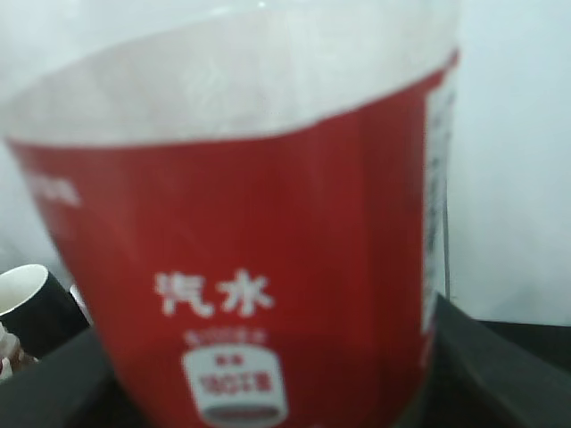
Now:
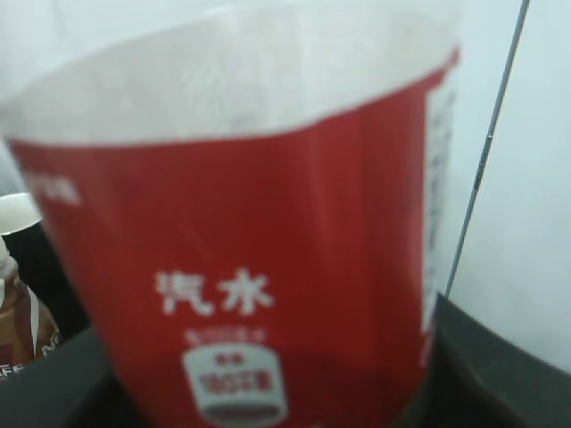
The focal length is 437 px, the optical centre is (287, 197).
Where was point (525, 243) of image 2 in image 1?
[505, 195]
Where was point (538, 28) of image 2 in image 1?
out of view
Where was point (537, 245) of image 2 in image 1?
[517, 193]
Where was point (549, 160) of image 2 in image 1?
[504, 108]
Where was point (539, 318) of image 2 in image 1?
[540, 264]
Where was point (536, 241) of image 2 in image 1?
[515, 189]
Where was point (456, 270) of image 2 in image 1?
[448, 237]
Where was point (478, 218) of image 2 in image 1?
[454, 181]
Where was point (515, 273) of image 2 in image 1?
[504, 225]
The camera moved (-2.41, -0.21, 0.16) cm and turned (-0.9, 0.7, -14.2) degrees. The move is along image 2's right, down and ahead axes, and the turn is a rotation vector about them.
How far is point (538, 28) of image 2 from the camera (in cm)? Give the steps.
In image 1: out of view, so can't triangulate
Depth by eye: about 28.4 cm
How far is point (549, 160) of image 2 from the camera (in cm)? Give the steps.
In image 1: (504, 108)
Lens distortion: small
Corrected for the turn = (504, 108) rotated by (0.9, -0.7, 14.2) degrees = (514, 157)
Parallax in x = 514 - 549 = -35 px
Pixels from centre = 514 - 287 = 227 px
Depth = (focal length * move right - pixels from centre * move ahead) / parallax = (437 * (-2.41) - 227 * 0.16) / (-35) = (-1053.17 - 36.32) / (-35) = -1089.49 / (-35) = 31.1 cm
